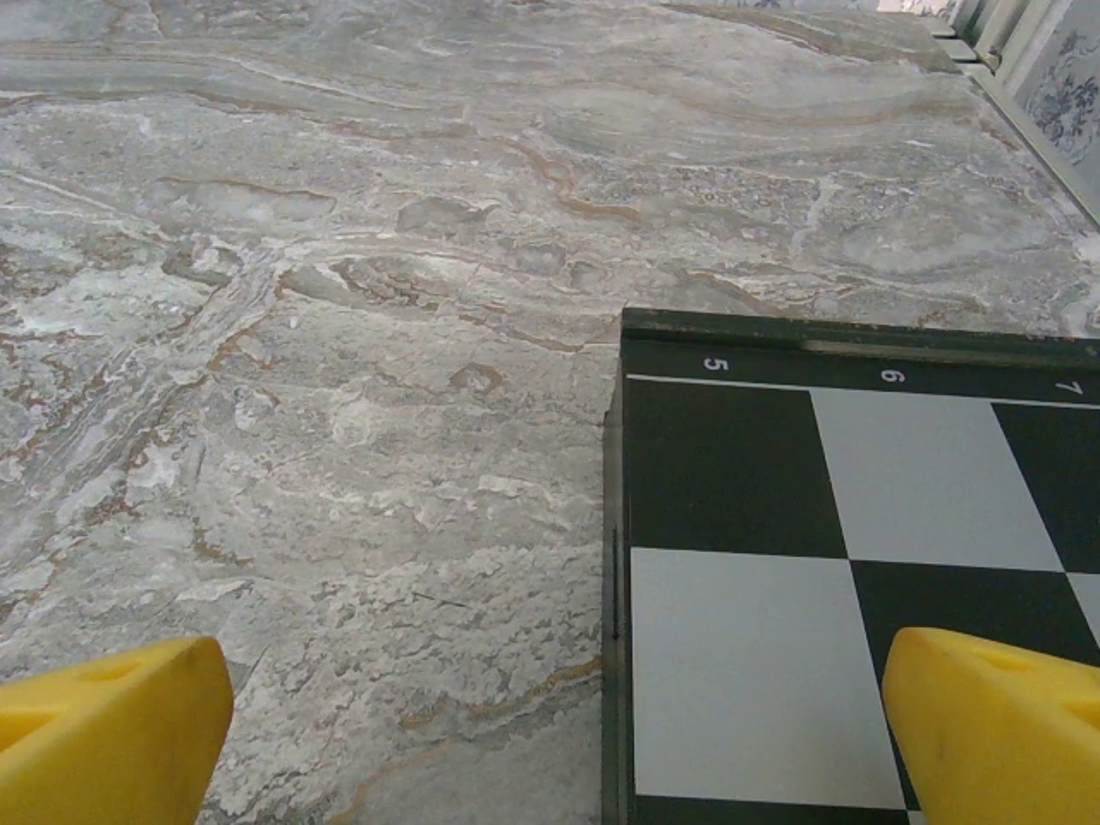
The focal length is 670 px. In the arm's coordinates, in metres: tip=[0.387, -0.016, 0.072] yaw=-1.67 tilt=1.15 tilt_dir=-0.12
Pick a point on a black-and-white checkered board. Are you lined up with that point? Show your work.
Black-and-white checkered board: pixel (808, 523)
Spot straight below the gripper: (547, 758)
Gap right in the image ≈ 0.047 m
Gap up in the image ≈ 0.031 m
Image right, in the arm's axes = (cos(yaw), sin(yaw)) = (cos(-1.67), sin(-1.67)) = (-0.099, -0.995)
Image up, in the arm's axes = (-sin(yaw), cos(yaw)) = (0.995, -0.099)
Move = gap right × image right + gap up × image up = 0.047 × (-0.099, -0.995) + 0.031 × (0.995, -0.099) = (0.026, -0.050) m
Target = tip + move = (0.387, -0.016) + (0.026, -0.050) = (0.413, -0.066) m
Distance to move = √(0.026² + (-0.050)²) = 0.056 m
Lined up (within 0.02 m)? 0.056 ≥ 0.02, so no
